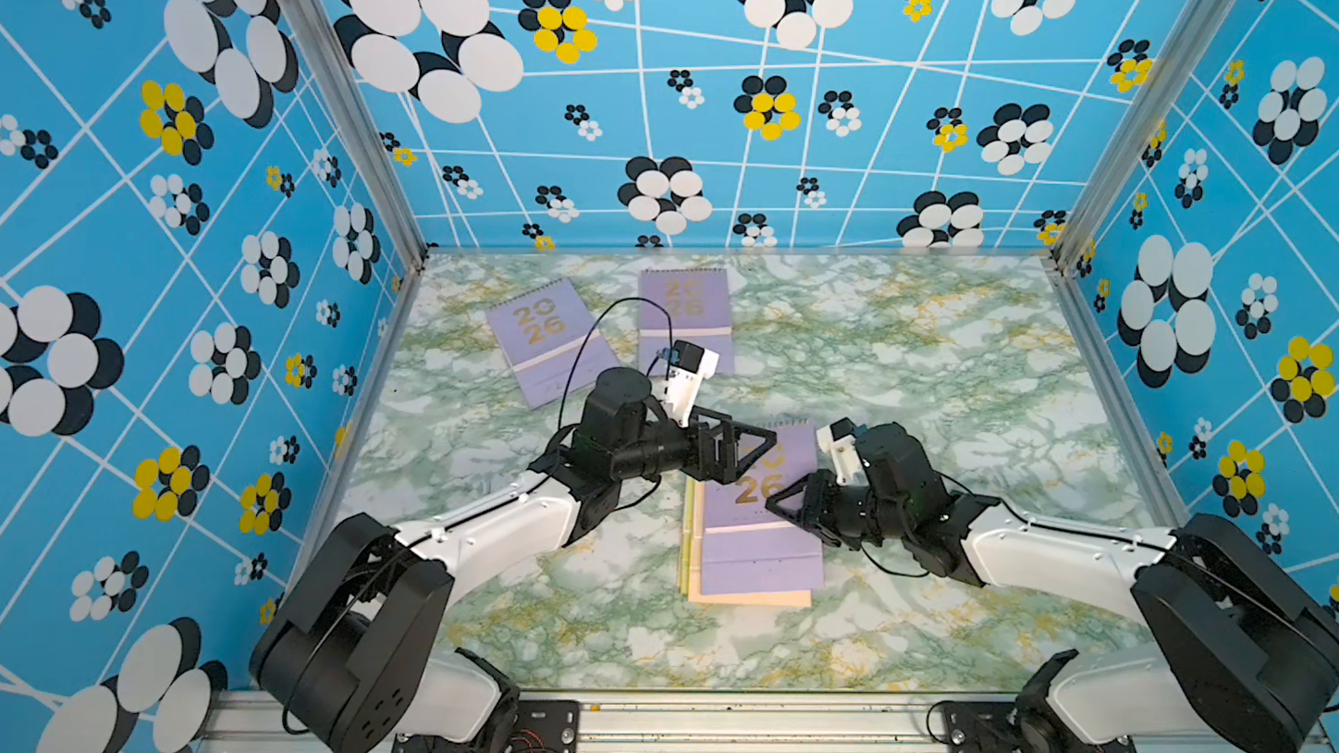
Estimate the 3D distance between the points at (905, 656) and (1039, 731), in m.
0.180
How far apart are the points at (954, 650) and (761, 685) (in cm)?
23.6
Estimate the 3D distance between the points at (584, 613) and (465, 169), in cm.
72.1
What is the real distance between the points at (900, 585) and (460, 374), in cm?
70.7
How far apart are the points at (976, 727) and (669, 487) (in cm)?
45.3
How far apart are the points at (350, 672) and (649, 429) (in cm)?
36.8
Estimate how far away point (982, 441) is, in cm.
98.8
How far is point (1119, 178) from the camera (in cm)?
110.1
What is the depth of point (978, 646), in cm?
81.6
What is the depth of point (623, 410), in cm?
66.3
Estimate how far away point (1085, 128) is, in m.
1.066
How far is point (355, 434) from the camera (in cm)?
105.5
